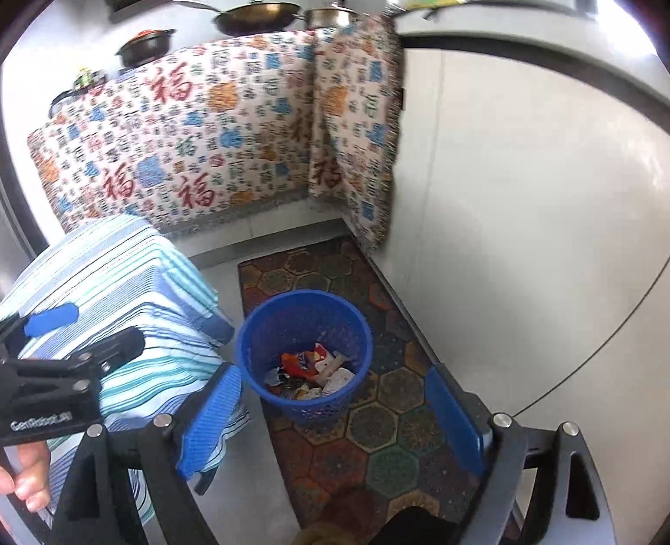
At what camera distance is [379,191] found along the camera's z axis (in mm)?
629

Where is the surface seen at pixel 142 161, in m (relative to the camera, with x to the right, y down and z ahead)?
(-0.565, -0.340, 0.585)

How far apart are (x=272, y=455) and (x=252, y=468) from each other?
60 mm

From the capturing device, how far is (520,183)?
0.969ft

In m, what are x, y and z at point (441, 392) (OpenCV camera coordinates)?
(0.041, 0.045, 0.089)

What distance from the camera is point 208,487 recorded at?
40.8 centimetres

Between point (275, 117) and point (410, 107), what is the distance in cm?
41.8

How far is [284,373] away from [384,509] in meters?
0.397

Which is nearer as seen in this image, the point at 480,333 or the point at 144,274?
the point at 144,274

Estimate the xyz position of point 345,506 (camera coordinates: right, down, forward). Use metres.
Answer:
(0.022, 0.465, 0.379)

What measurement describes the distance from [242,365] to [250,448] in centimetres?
26.6

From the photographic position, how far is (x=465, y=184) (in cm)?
39.9

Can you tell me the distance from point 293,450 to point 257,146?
83.4cm

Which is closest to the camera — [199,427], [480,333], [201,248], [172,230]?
[199,427]

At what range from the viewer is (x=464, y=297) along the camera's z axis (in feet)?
1.568

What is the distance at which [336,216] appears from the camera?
1.040m

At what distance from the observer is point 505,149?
29.8 centimetres

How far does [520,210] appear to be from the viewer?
1.014 feet

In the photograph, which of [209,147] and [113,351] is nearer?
[113,351]

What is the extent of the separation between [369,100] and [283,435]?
2.620 ft

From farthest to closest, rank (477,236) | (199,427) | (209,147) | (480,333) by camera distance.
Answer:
(209,147)
(480,333)
(477,236)
(199,427)

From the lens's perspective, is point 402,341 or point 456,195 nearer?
point 456,195

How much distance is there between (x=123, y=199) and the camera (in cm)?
62.2
